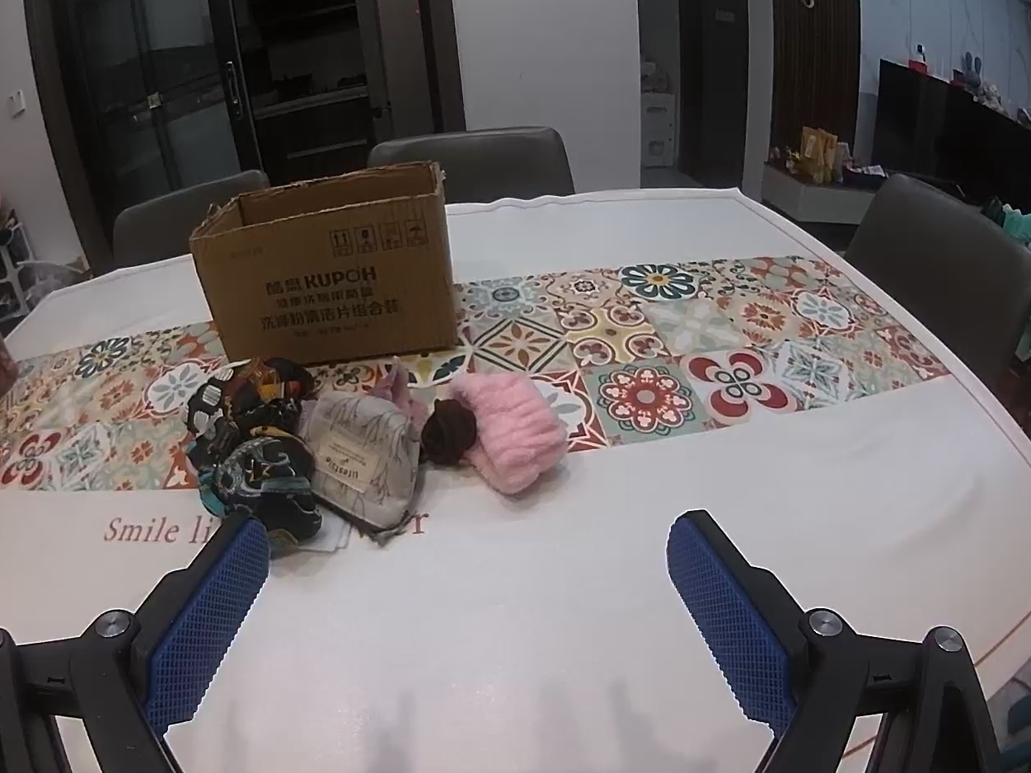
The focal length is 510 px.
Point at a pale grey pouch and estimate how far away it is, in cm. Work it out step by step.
Position in the image: (364, 455)
Edges: (356, 518), (361, 392)
Span in the image = √((361 - 356)² + (518 - 392)²) = 126 px
True span ≈ 8.6 cm
Depth = focal length · true span / span in the image = 510 · 8.6 / 126 = 34.8 cm
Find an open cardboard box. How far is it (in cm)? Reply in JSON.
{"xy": [327, 274], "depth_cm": 42.6}
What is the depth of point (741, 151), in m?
2.638
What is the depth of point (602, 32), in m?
1.313
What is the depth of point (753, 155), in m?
2.433
